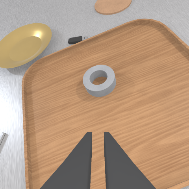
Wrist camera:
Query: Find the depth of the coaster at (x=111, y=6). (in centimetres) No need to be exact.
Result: 41 centimeters
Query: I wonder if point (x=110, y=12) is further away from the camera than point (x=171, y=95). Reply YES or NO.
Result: YES
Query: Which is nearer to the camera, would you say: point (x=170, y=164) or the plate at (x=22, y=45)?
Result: Point (x=170, y=164)
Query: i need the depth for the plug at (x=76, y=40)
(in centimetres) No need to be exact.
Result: 36 centimeters
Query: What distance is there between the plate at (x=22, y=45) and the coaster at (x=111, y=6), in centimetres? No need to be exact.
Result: 26 centimeters
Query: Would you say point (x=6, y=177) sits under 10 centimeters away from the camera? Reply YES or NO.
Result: NO
